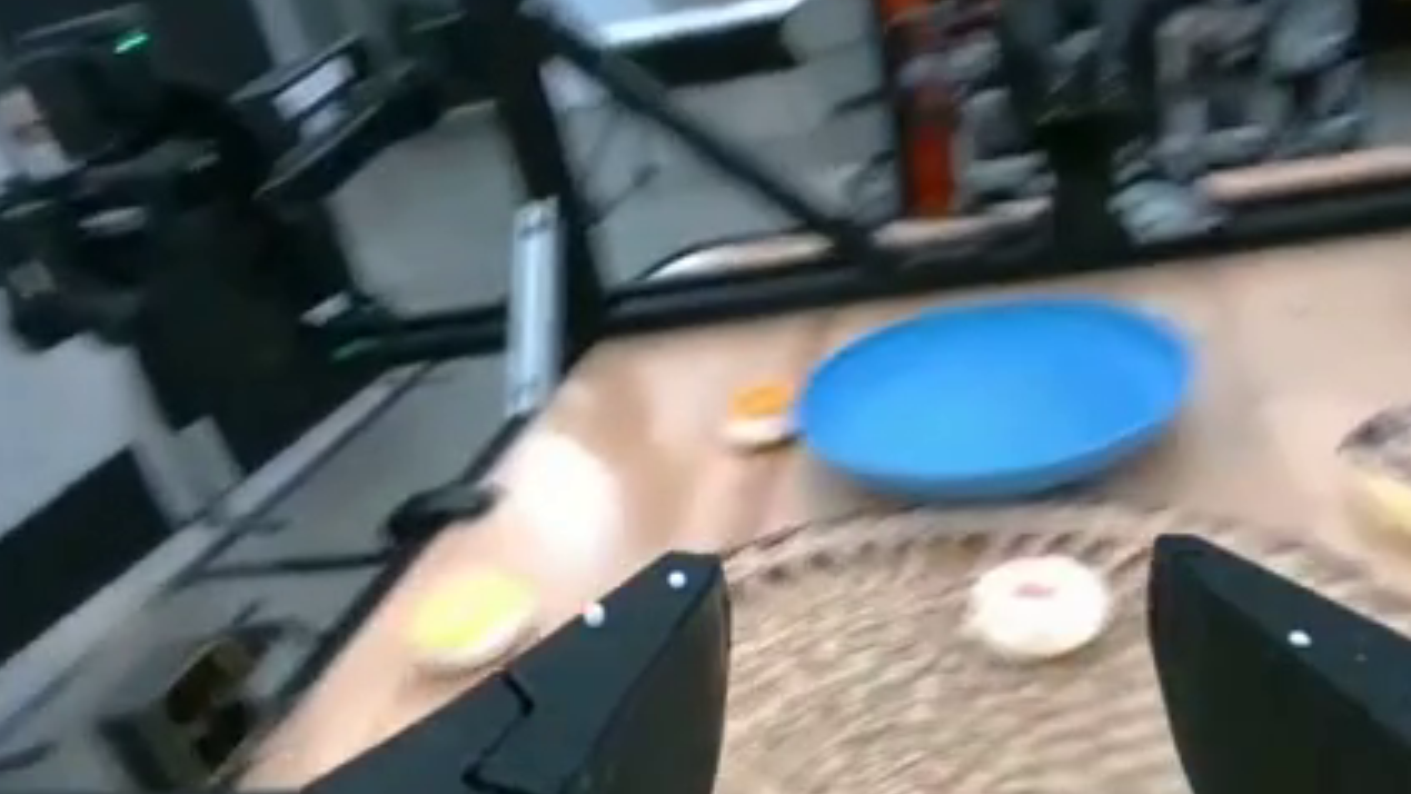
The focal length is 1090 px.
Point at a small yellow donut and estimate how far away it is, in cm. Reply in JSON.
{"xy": [475, 618], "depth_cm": 44.6}
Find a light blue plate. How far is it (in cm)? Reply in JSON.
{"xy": [979, 405], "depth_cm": 56.4}
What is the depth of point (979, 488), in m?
0.460
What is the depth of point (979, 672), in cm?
37.1
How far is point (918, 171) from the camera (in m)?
2.569
